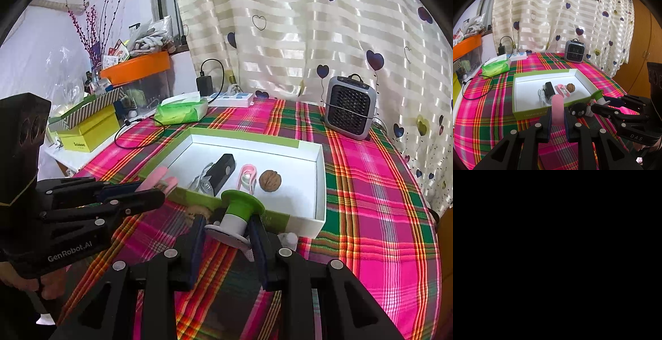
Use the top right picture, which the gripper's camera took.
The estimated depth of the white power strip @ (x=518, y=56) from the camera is 38.9 cm.
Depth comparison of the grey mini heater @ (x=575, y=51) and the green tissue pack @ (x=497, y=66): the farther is the grey mini heater.
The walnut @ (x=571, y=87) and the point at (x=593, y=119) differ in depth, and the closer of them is the point at (x=593, y=119).
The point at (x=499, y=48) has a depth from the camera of 32.2 cm.
